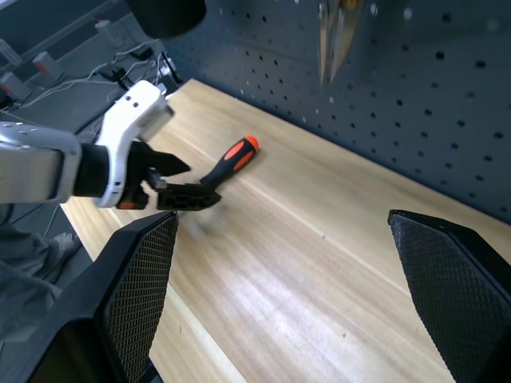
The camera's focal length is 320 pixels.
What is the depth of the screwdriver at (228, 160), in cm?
38.1
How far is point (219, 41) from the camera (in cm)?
44.4
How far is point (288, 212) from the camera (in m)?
0.331
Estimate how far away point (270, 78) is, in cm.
41.1
